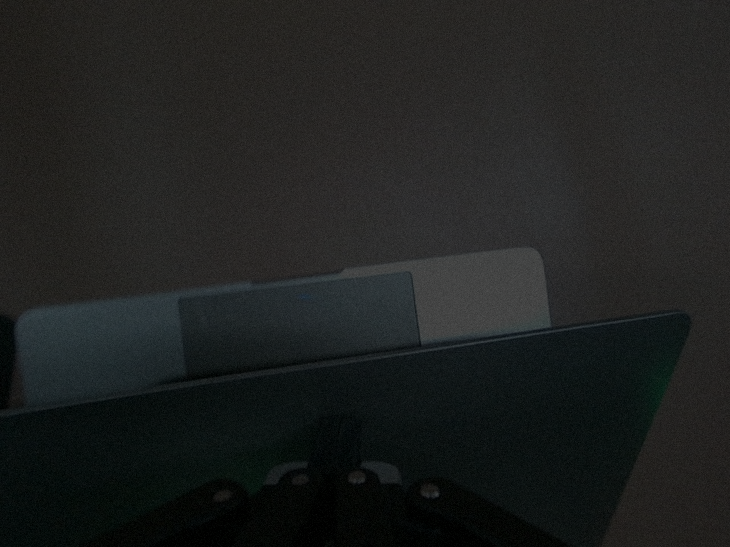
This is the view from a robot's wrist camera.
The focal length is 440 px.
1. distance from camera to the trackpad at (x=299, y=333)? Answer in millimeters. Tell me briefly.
Maybe 256 mm.
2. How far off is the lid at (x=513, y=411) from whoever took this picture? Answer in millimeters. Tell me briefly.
Looks like 175 mm.
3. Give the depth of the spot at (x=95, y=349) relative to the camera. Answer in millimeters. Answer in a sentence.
It's about 241 mm away.
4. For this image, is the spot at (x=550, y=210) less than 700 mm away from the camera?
Yes.
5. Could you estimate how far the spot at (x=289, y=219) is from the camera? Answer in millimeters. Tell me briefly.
Maybe 263 mm.
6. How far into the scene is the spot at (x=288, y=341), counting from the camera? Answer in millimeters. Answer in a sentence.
I'd estimate 255 mm.
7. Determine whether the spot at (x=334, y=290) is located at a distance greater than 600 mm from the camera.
No.
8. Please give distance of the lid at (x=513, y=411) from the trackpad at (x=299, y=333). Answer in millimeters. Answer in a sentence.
I'd say 129 mm.
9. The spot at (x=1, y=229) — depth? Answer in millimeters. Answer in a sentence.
The camera is 243 mm from the spot at (x=1, y=229).
